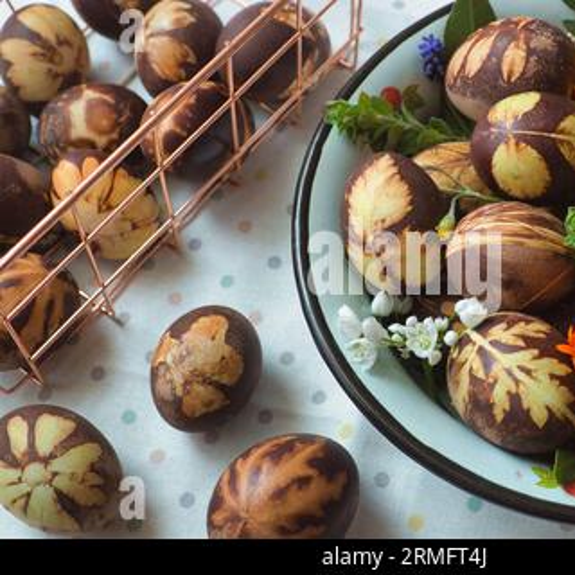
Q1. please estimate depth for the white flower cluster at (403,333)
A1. 21.5 inches

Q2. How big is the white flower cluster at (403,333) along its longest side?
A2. 2.1 inches

